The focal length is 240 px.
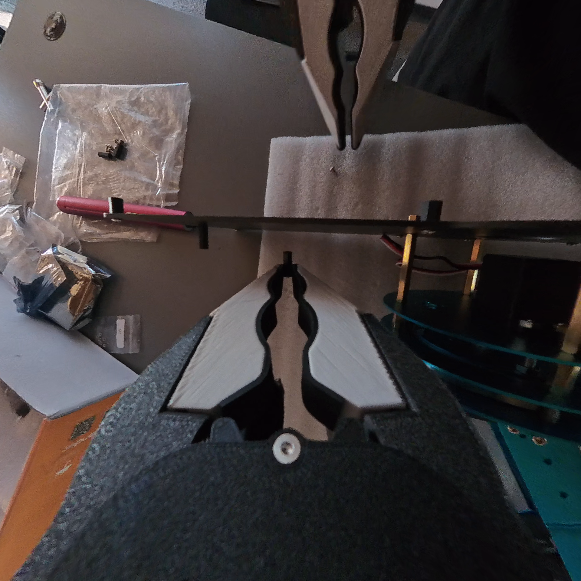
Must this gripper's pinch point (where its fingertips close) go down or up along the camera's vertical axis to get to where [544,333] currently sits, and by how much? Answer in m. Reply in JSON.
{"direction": "down", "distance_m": 0.031}

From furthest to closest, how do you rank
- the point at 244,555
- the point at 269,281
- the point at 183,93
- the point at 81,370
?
the point at 183,93 → the point at 81,370 → the point at 269,281 → the point at 244,555

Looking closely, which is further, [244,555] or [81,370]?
[81,370]

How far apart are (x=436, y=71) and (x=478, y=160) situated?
94 millimetres

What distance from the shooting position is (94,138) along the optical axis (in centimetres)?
28.1

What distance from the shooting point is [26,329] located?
243 millimetres

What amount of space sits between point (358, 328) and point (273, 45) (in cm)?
29.8

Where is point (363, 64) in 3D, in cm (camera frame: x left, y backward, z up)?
(-4.8, -16.0, 14.8)

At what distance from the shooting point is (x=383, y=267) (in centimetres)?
21.0

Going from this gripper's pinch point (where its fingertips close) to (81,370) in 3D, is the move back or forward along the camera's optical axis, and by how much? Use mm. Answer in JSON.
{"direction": "forward", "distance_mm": 77}

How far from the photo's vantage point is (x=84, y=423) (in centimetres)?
20.5

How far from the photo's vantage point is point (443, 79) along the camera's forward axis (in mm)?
210

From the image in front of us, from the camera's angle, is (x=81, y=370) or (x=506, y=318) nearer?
(x=506, y=318)

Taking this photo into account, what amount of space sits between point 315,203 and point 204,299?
0.472 feet

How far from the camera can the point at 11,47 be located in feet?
1.03

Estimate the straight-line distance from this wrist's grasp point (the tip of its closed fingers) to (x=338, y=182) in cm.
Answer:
11.5

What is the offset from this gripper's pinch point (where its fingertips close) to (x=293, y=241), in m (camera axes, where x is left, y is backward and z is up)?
(-0.003, -0.076, 0.032)

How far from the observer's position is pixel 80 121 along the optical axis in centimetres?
28.4

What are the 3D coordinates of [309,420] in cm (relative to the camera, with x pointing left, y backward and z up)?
(-1.7, -22.1, -11.8)

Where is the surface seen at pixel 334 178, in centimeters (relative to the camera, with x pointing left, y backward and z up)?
(-4.0, -22.1, 10.2)

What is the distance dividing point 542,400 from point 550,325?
3.1 centimetres

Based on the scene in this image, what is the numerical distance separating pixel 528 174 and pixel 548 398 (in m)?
0.18

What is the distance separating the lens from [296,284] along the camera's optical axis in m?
0.13

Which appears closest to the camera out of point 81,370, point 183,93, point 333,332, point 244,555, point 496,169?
point 244,555

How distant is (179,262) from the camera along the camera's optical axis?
0.838ft

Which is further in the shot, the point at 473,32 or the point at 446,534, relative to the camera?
the point at 473,32

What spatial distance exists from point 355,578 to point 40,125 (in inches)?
18.95
